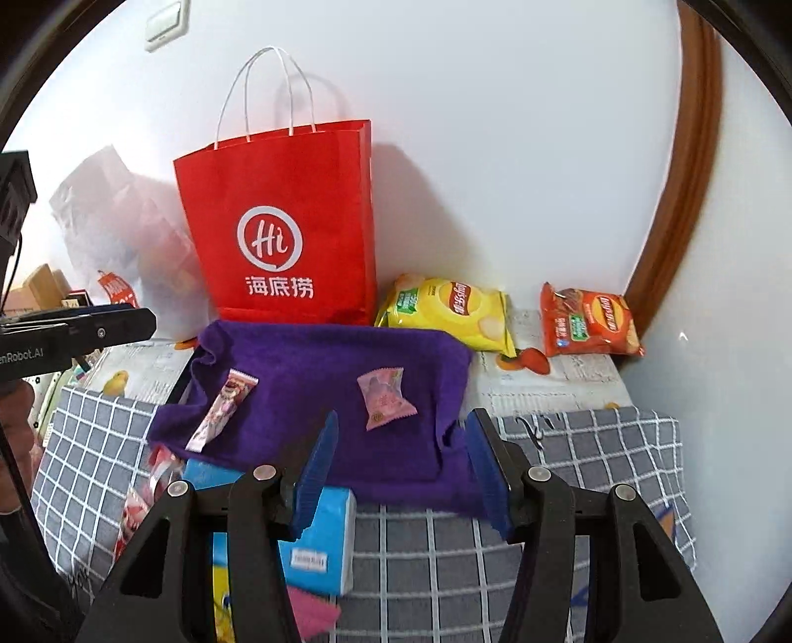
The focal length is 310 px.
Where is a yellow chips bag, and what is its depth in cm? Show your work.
Pixel: (445, 311)
Edge pixels: (385, 298), (508, 325)
Apparent span = √((508 - 385)² + (325 - 298)²) = 126 px
True span ≈ 17.4 cm
Depth = focal length × true span / apparent span = 310 × 17.4 / 126 = 42.8 cm
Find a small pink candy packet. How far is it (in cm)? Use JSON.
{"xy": [383, 398], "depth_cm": 31.3}
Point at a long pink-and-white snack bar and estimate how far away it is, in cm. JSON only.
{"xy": [222, 410], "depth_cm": 28.6}
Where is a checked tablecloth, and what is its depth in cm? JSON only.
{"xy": [569, 445], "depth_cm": 29.4}
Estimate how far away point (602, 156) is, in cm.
30.7
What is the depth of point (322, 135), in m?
0.227
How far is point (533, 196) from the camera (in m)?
0.368
